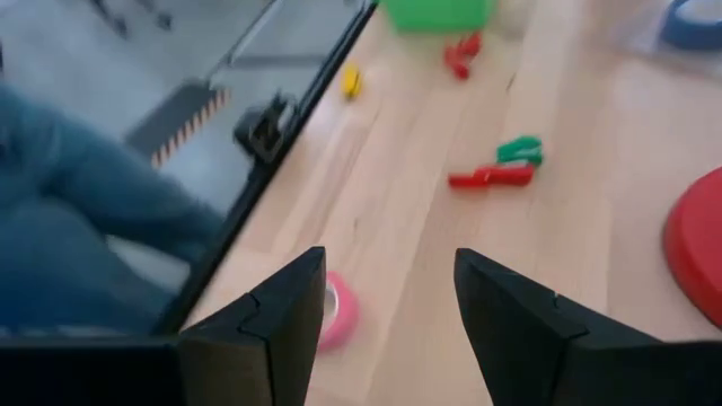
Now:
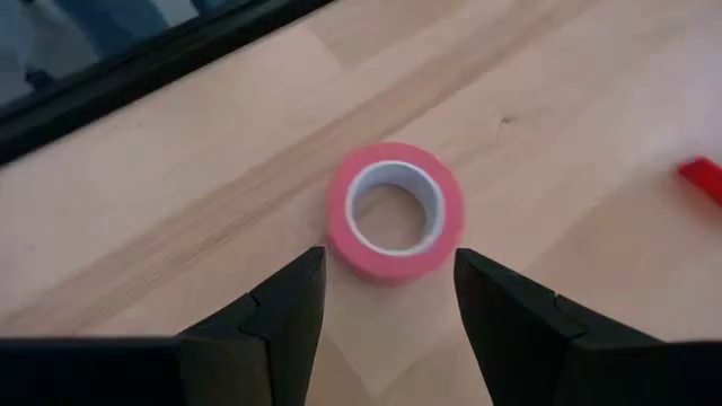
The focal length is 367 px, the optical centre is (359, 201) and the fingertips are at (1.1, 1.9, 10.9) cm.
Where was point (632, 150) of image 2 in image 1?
[426, 187]
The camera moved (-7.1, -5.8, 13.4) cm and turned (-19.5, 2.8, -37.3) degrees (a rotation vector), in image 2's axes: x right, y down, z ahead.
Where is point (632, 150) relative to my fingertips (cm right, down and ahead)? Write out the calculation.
Same point in image 1: (426, 187)
Lens distortion: small
With the camera's turn undone = (426, 187) rotated by (19.5, -2.8, 37.3) degrees = (447, 107)
Shift in x = 447 - 632 = -185 px
Pixels from centre = 447 - 359 = 88 px
Depth = (focal length · move right - pixels from centre · move ahead) / shift = (367 · (-7.1) - 88 · 13.4) / (-185) = (-2605.7 - 1179.2) / (-185) = -3784.9 / (-185) = 20.5 cm
Right of the camera ≈ 15.5 cm
Down from the camera ≈ -2.9 cm
Offset = (right, down, depth) - fingertips = (15.5, -2.9, 20.5) - (1.1, 1.9, 10.9) = (14.4, -4.8, 9.6) cm
Between the fingers? no
